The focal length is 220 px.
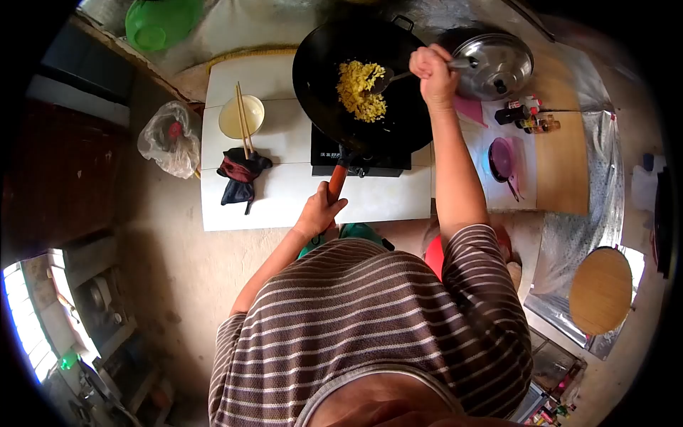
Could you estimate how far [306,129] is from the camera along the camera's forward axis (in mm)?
667

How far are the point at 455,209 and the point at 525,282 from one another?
4.360 ft

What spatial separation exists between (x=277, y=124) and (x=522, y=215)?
151.2 cm

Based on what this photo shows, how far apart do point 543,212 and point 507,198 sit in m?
0.508

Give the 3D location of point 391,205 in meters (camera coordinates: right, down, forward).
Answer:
(0.188, -0.058, 0.736)

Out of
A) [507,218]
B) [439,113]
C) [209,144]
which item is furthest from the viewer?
[507,218]

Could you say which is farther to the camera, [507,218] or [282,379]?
[507,218]

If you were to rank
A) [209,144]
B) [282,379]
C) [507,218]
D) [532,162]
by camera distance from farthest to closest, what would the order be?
[507,218]
[532,162]
[209,144]
[282,379]

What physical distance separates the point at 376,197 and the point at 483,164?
1.636ft

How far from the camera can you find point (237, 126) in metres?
0.533

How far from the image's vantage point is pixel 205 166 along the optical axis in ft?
1.961

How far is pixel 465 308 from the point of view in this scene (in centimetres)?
20.4

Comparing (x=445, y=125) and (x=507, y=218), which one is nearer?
(x=445, y=125)

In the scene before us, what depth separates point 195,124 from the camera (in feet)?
2.083

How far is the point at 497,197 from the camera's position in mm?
767

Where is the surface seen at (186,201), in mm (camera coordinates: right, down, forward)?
(-1063, -152, 1291)

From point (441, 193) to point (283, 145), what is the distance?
501mm

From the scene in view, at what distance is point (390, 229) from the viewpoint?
62.30 inches

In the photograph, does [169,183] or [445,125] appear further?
[169,183]

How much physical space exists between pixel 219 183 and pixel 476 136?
971 millimetres

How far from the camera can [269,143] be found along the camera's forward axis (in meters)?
0.632

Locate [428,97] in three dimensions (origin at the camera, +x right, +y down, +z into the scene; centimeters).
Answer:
(14.5, -19.8, 28.4)

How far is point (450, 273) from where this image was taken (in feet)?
0.906
